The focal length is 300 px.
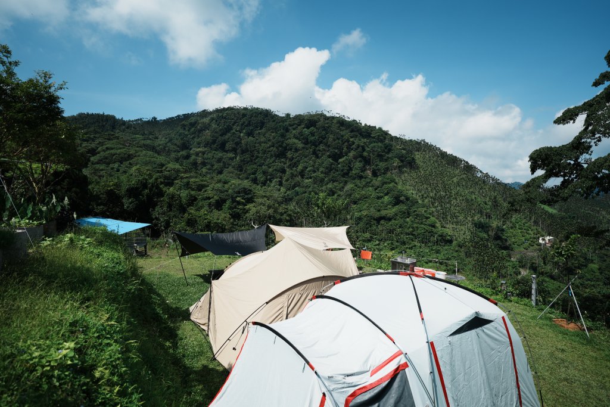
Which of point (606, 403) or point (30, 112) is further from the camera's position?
point (30, 112)

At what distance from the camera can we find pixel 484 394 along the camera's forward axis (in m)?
3.15

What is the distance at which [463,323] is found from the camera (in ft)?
10.6

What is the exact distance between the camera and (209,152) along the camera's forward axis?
193 ft

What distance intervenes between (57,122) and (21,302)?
7232 mm

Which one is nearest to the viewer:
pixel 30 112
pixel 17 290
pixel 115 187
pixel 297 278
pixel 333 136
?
pixel 17 290

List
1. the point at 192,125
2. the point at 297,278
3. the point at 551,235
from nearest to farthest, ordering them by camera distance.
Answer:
the point at 297,278, the point at 551,235, the point at 192,125

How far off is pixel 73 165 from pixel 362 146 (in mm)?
50806

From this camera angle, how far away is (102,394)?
2.33m

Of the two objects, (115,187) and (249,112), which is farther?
(249,112)

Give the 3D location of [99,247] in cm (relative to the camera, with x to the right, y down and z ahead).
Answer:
(-409, 87, 597)

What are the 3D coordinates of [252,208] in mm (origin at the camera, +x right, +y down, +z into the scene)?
(-5430, 552, 30812)

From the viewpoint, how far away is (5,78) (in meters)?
6.61

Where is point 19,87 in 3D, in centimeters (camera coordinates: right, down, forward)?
(-643, -261, 675)

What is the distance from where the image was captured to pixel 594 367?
4.70 metres

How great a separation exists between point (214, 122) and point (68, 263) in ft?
232

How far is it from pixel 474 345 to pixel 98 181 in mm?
29641

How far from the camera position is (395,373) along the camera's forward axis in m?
2.70

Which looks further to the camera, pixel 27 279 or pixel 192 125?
pixel 192 125

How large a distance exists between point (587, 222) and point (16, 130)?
7258 cm

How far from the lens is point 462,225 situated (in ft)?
140

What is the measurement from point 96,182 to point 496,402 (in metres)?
29.3

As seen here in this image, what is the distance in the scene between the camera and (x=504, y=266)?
89.8ft
